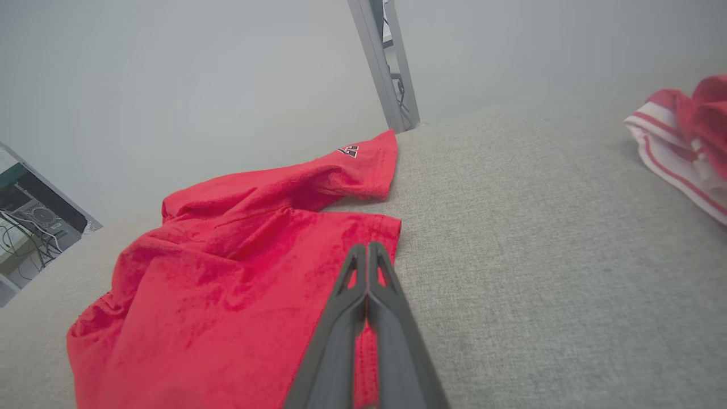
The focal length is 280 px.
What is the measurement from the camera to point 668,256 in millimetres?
126

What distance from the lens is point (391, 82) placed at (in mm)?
564

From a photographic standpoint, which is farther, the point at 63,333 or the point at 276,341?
the point at 63,333

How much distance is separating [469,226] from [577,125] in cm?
14.2

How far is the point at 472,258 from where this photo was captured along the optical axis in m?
0.161

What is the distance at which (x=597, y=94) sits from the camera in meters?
0.257

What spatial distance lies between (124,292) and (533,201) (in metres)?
0.298

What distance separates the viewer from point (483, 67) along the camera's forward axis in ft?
1.730

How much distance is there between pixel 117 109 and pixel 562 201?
0.855 metres

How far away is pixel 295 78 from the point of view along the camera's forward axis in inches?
22.05

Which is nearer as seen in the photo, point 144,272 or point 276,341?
point 276,341

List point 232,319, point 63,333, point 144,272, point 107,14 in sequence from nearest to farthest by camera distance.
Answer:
1. point 232,319
2. point 144,272
3. point 63,333
4. point 107,14

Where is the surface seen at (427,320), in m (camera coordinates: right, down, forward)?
(0.032, 0.047, 0.143)

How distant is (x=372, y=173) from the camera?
0.814 feet

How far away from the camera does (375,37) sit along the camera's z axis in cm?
51.3

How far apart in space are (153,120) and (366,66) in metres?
0.500

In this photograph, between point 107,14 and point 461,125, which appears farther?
point 107,14

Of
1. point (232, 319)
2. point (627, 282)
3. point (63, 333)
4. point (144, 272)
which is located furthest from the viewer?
point (63, 333)

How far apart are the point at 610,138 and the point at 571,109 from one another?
0.215ft

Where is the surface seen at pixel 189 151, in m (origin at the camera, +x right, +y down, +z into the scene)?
(-0.427, -0.187, 0.686)

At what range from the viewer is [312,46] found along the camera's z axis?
1.712 ft

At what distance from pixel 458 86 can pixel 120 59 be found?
684 millimetres

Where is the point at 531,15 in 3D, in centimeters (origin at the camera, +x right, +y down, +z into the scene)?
(28.7, -36.3, 46.4)
